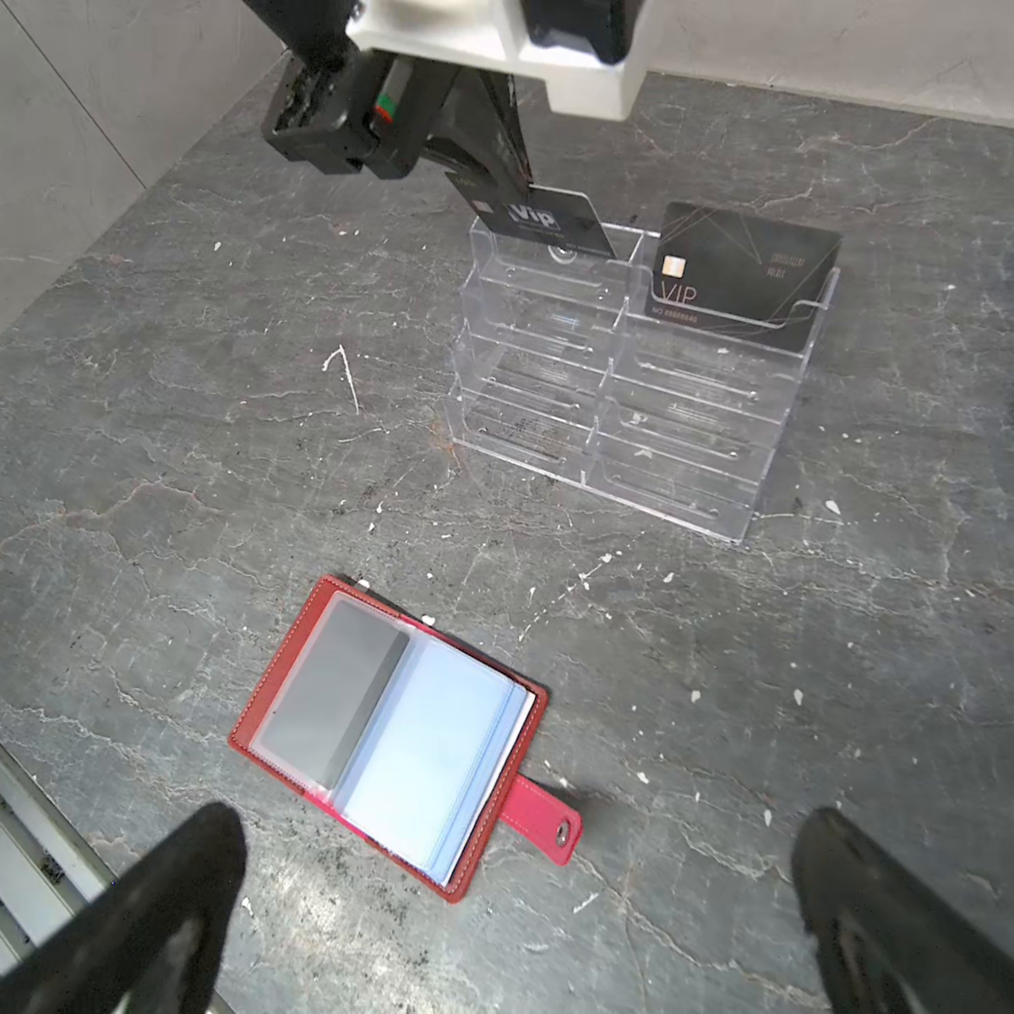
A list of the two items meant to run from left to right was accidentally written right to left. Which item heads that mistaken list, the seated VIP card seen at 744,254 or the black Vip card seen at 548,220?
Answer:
The seated VIP card.
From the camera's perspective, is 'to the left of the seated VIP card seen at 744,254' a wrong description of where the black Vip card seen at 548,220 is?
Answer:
No.
